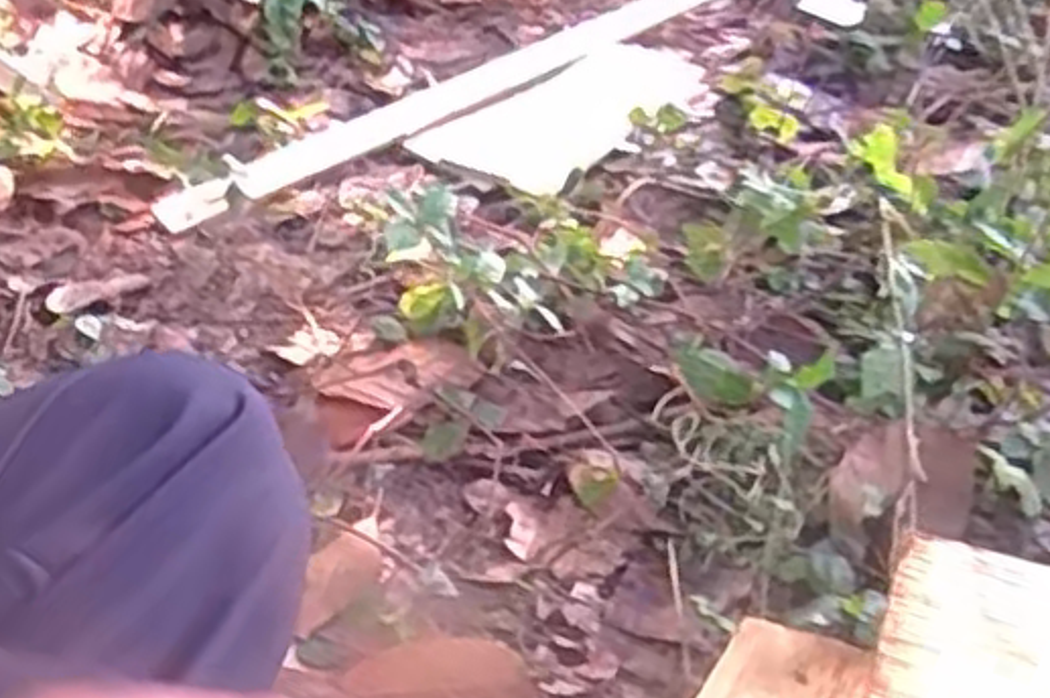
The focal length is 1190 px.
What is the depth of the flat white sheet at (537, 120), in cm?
118.8
